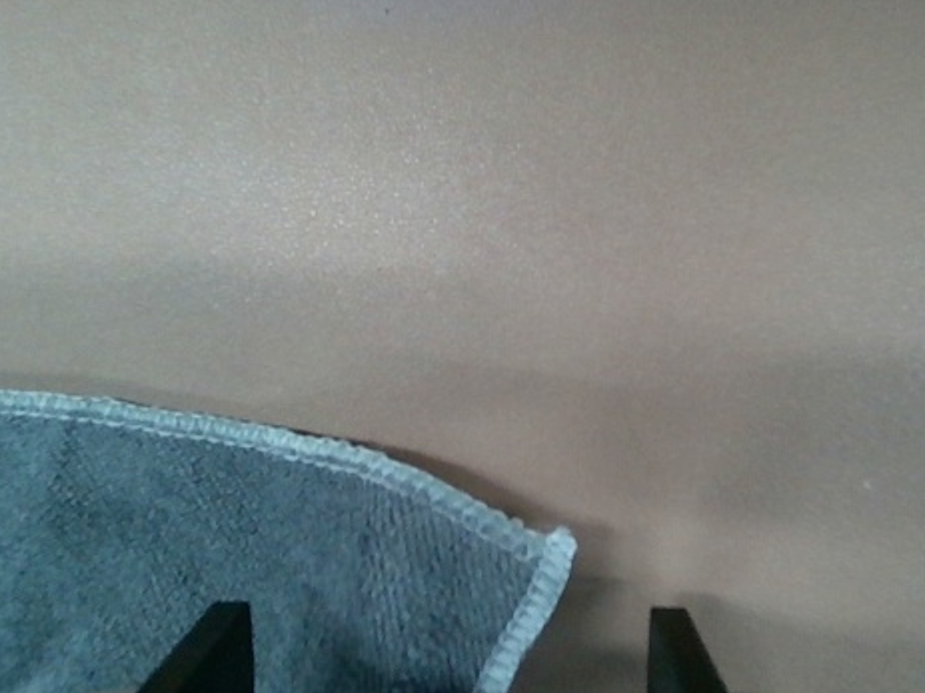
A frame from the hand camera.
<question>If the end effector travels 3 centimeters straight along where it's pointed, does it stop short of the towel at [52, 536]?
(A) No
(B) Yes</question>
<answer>(A)</answer>
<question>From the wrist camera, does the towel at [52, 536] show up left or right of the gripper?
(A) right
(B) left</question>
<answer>(B)</answer>
